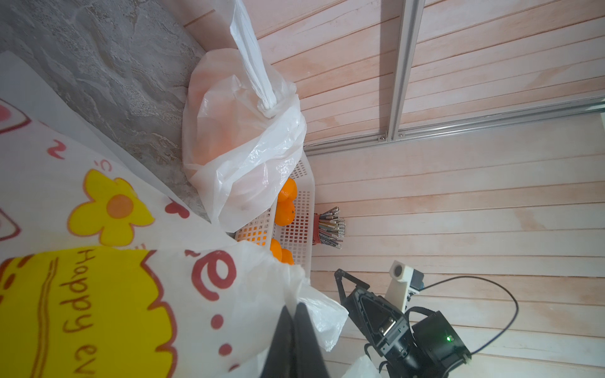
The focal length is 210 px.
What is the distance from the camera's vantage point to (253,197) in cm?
32.7

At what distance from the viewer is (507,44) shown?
1.488 feet

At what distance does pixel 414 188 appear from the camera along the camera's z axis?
2.382ft

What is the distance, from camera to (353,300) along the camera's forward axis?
0.349 m

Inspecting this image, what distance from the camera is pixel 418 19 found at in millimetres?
355

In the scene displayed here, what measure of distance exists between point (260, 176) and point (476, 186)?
72.0 cm

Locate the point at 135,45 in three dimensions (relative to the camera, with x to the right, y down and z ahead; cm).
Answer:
(-21.2, -18.2, 27.8)

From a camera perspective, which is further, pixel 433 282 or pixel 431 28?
pixel 433 282

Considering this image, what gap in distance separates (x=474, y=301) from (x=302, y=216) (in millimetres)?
563

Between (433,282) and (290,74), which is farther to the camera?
(433,282)

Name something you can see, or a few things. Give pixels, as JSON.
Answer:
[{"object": "translucent white bag", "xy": [98, 262]}]

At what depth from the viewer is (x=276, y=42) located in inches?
16.95

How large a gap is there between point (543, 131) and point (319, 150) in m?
0.685

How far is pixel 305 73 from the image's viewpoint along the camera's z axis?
0.509m

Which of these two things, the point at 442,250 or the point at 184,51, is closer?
the point at 184,51

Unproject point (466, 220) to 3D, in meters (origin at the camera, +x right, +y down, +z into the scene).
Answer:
(0.535, 0.080, 0.666)

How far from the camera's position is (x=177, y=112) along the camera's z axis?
0.334 meters

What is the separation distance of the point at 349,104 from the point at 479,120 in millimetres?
430
